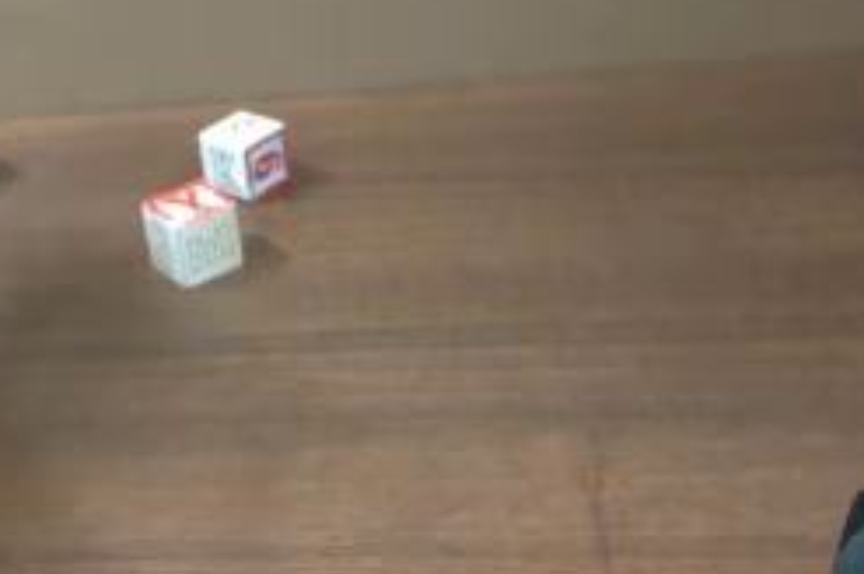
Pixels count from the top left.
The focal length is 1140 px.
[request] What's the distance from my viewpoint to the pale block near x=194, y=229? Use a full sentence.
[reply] Judging by eye, the pale block near x=194, y=229 is 46.4 centimetres from the camera.
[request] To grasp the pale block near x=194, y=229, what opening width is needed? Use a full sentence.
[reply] The span of the pale block near x=194, y=229 from edge to edge is 3.8 centimetres.
